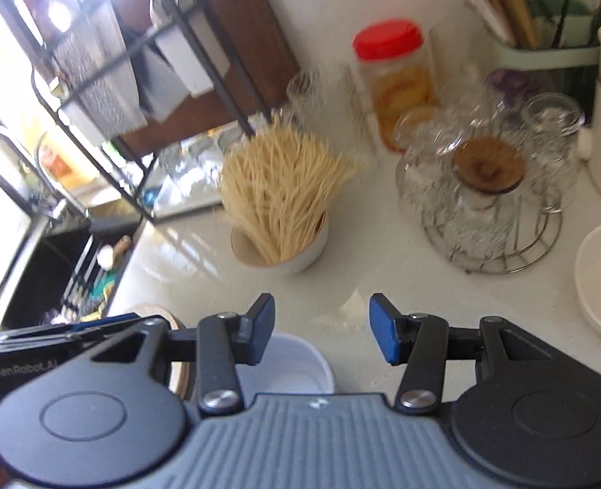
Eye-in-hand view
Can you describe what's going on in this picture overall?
A two-fingered black and grey gripper is held above a pale kitchen counter. On the counter are a bowl filled with thin, pale noodle-like strands, a clear jar with a red lid, and a wire rack of glassware. A dark sink area and a dish rack are visible on the left.
The sink at pixel [43, 267] and point [392, 236]: which is further from the camera?
The sink at pixel [43, 267]
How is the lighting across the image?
Bright light comes in at the upper left, washing out that corner, while the rest of the counter is more softly lit.
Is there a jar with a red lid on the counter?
Yes, a clear jar with a red lid stands near the back of the counter.
